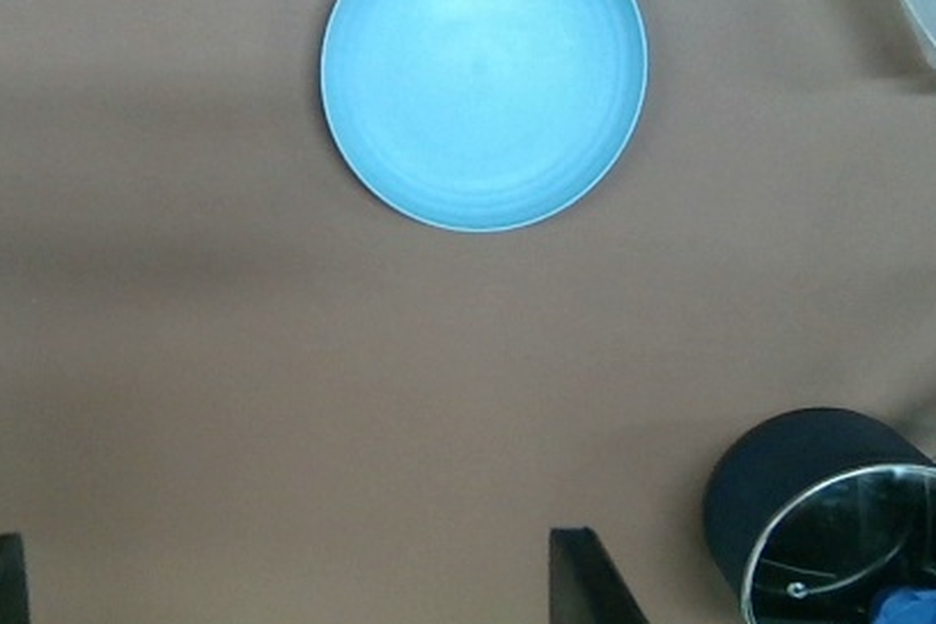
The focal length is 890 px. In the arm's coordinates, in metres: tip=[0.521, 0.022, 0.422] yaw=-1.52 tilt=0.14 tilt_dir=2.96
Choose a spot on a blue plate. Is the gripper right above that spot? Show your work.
Blue plate: at (485, 42)
Going straight down, the gripper lands at: (345, 154)
Offset right in the picture: about 0.088 m
Offset up in the picture: about 0.068 m
Picture right, in the arm's axes = (cos(yaw), sin(yaw)) = (cos(-1.52), sin(-1.52)) = (0.051, -0.999)
Picture up, in the arm's axes = (-sin(yaw), cos(yaw)) = (0.999, 0.051)
Move = offset right * picture right + offset up * picture up = 0.088 * (0.051, -0.999) + 0.068 * (0.999, 0.051) = (0.072, -0.084) m
Target = tip + move = (0.521, 0.022) + (0.072, -0.084) = (0.593, -0.062) m
Length of the move = sqrt(0.072^2 + (-0.084)^2) = 0.111 m
Lined up (within 0.02 m)? 0.111 >= 0.02, so no
